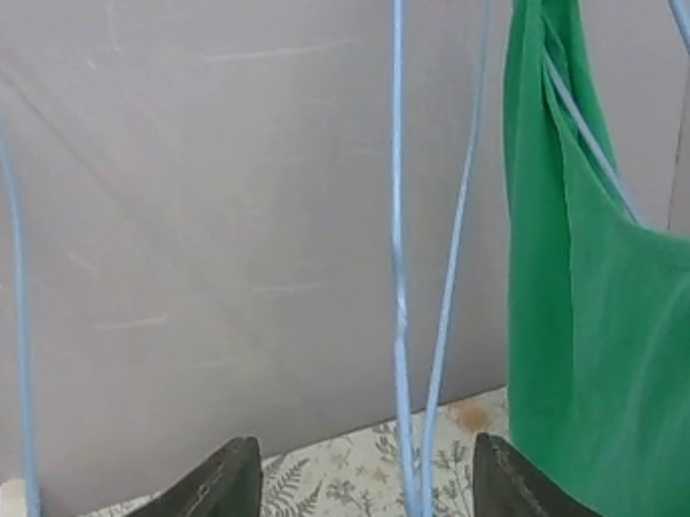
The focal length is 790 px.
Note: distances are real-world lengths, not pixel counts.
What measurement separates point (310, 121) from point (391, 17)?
0.090 metres

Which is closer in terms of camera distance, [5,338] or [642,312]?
[642,312]

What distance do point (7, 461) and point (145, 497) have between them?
120mm

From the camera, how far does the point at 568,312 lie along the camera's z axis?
1.418 feet

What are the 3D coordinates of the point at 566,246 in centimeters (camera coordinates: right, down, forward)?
(11.7, -0.6, 41.6)

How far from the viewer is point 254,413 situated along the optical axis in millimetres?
704

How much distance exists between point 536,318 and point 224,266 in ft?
0.875

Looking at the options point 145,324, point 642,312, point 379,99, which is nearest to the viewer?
point 642,312

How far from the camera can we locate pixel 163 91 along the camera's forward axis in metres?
0.548

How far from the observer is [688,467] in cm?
26.6

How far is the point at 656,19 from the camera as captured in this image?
0.610 m

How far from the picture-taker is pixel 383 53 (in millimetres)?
572

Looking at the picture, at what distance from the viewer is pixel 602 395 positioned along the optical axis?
38.6 cm

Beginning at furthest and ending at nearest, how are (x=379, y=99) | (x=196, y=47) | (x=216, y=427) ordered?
(x=216, y=427), (x=379, y=99), (x=196, y=47)

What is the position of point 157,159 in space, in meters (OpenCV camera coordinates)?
(-0.131, -0.068, 0.569)

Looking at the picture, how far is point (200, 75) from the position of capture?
0.549 meters

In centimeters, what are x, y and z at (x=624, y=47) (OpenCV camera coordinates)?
(21.3, -16.0, 61.5)

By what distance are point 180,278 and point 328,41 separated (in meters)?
0.209

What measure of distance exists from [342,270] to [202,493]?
547 mm

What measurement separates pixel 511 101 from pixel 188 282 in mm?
300

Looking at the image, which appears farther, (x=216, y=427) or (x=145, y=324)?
(x=216, y=427)

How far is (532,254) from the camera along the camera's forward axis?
441 mm

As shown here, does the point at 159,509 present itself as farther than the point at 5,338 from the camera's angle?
No
